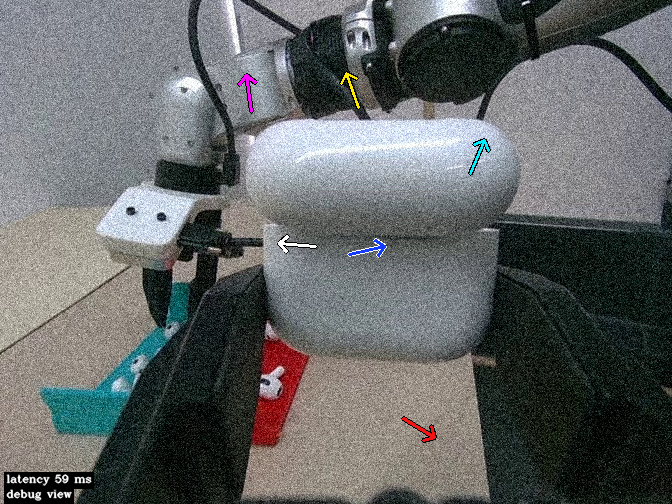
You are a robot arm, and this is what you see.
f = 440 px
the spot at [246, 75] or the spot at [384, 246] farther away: The spot at [246, 75]
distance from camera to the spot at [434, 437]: 229 mm
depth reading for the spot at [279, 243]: 91 mm
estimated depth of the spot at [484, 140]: 76 mm
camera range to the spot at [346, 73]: 284 mm
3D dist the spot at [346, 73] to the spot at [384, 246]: 229 mm
